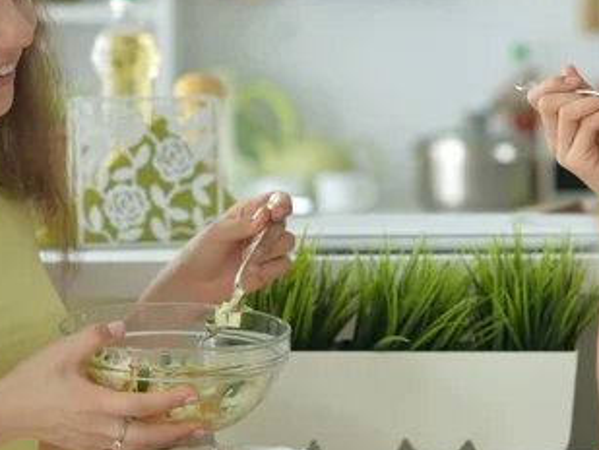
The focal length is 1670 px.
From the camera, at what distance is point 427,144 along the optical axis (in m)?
4.16

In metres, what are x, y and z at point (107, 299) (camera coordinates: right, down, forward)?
(-0.22, 0.09, 1.95)

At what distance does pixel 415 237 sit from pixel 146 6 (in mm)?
2575

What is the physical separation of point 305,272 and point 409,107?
9.31 ft

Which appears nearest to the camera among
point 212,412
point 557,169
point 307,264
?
point 212,412

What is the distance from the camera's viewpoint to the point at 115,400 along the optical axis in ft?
4.61

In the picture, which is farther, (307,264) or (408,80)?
(408,80)

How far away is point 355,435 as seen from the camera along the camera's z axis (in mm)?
1682

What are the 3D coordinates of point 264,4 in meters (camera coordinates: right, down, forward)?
(-0.10, -0.60, 4.54)

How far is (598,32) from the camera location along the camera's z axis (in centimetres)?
445

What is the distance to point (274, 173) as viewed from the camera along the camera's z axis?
4.28 metres

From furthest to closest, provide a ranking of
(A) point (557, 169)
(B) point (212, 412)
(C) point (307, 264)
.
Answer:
(A) point (557, 169) → (C) point (307, 264) → (B) point (212, 412)

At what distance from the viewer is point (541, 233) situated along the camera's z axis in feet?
6.30

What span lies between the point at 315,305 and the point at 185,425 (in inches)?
12.6

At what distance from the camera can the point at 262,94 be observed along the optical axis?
14.5ft

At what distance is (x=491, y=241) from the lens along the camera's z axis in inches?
71.9

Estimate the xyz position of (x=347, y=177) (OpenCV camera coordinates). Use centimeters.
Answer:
(12, -12, 421)

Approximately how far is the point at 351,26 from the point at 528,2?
481 millimetres

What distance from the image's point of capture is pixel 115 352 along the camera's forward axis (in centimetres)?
144

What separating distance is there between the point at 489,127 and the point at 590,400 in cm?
242

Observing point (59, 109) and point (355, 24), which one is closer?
point (59, 109)

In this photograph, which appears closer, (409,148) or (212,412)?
(212,412)

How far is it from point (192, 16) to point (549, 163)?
3.57 feet
